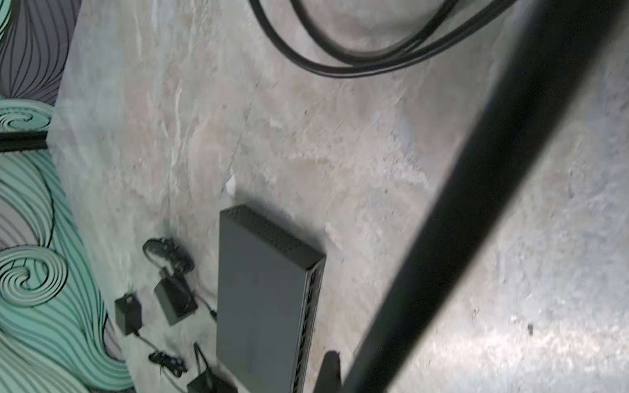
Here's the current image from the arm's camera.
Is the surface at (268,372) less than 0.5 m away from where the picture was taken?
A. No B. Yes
B
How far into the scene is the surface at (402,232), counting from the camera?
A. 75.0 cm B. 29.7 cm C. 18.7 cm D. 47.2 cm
C
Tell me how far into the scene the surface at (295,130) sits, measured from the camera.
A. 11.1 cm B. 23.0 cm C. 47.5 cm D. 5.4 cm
B
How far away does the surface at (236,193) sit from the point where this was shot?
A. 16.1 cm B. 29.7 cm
B
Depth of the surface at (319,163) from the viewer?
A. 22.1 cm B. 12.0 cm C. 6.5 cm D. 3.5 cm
A
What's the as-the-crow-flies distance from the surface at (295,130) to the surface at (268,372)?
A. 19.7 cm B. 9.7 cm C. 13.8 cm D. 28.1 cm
A
